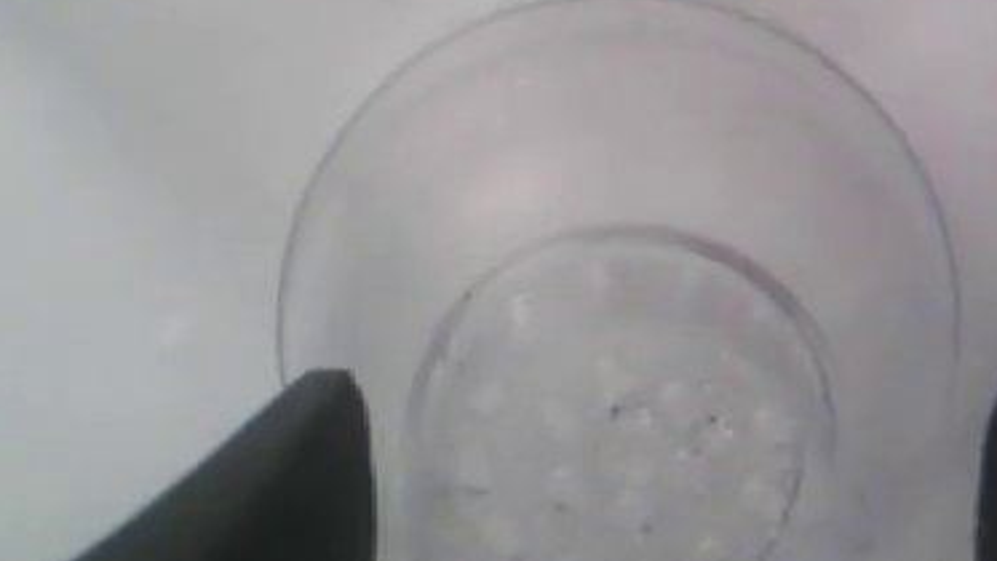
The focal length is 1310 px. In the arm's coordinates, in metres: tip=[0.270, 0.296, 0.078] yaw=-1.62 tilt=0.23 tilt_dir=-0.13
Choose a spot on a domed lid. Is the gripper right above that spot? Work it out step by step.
Domed lid: at (616, 367)
Spot straight below the gripper: (660, 337)
Gap right in the picture ≈ -0.007 m
Gap up in the picture ≈ -0.004 m
Picture right, in the arm's axes = (cos(yaw), sin(yaw)) = (cos(-1.62), sin(-1.62)) = (-0.049, -0.999)
Picture up, in the arm's axes = (-sin(yaw), cos(yaw)) = (0.999, -0.049)
Move = gap right × picture right + gap up × picture up = -0.007 × (-0.049, -0.999) + (-0.004) × (0.999, -0.049) = (-0.004, 0.007) m
Goal = tip + move = (0.270, 0.296) + (-0.004, 0.007) = (0.266, 0.303) m
Distance to move = √((-0.004)² + 0.007²) = 0.008 m
Lined up (within 0.02 m)? 0.008 < 0.02, so yes
